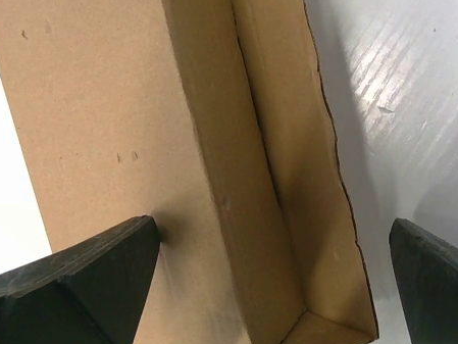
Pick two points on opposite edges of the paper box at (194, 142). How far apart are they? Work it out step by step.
Actual span ~ 12.9 cm
Edges: (35, 191), (326, 102)
Span in the image = sqrt((326 - 35)**2 + (191 - 102)**2) = 304 px
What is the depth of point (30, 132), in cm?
17.0
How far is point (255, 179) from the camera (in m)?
0.17
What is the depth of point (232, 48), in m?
0.17
